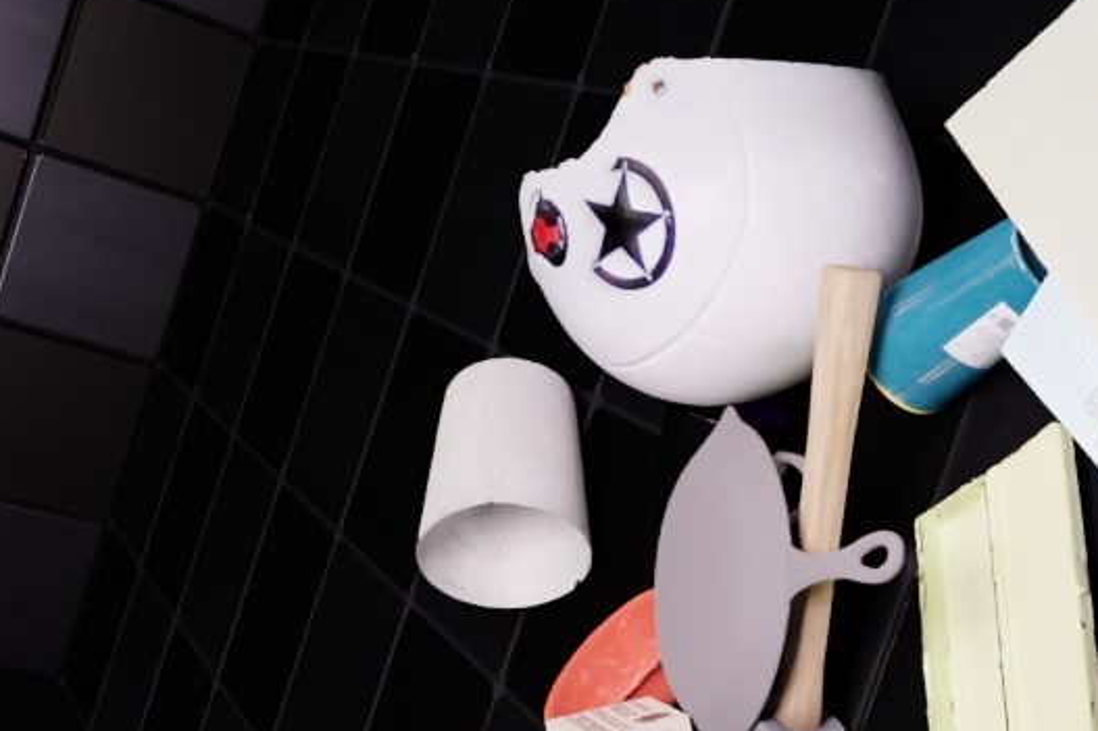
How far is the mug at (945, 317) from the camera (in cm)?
108.2
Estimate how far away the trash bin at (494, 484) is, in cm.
151.3
